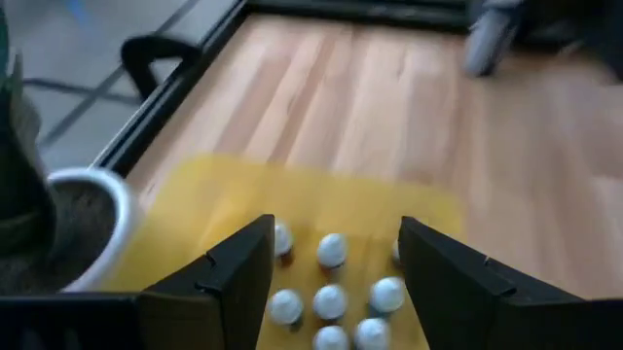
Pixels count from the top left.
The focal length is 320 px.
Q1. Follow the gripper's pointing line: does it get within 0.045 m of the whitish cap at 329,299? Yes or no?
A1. No.

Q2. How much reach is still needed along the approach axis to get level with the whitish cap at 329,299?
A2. 0.051 m.

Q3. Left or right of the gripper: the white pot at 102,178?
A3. Left.

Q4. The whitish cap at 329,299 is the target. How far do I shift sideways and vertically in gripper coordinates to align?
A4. Left 0.001 m / down 0.074 m.

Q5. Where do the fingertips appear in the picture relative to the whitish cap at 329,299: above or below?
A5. Above.

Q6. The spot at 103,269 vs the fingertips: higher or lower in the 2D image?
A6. Lower.

